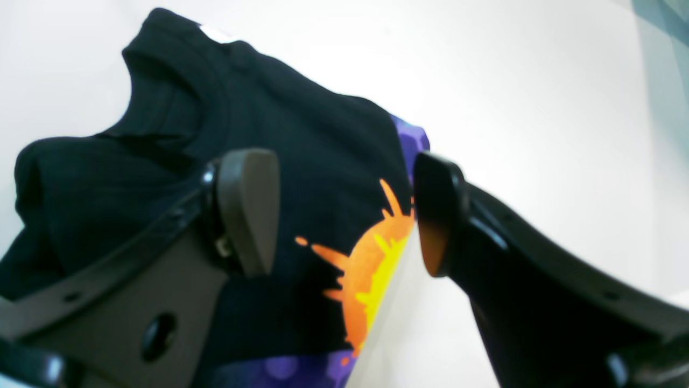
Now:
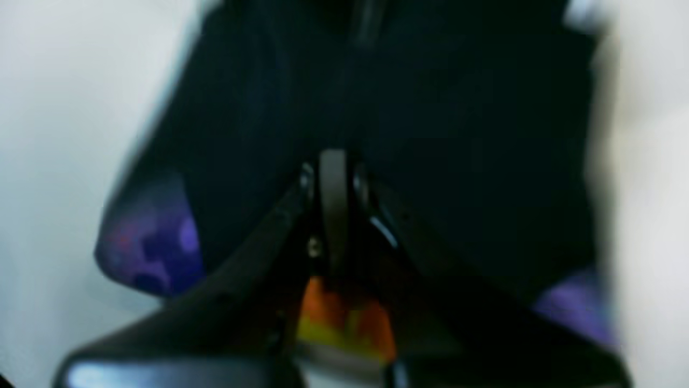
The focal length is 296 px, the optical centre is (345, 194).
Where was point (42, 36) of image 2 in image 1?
[32, 58]
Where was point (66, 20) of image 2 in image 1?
[64, 50]
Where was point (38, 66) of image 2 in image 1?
[17, 90]
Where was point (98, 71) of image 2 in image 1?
[83, 120]
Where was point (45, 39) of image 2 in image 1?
[34, 62]
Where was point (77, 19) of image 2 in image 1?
[76, 53]
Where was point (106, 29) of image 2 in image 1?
[105, 77]
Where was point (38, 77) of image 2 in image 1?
[13, 102]
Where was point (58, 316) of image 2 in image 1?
out of view
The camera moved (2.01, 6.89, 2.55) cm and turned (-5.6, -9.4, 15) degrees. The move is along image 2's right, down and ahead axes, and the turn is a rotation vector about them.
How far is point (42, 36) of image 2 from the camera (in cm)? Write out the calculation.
In image 1: (32, 58)
Lens distortion: too large to triangulate
Depth by eye: about 26.8 cm
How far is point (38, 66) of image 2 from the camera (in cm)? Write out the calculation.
In image 1: (17, 90)
Lens distortion: too large to triangulate
Depth by eye: about 25.5 cm
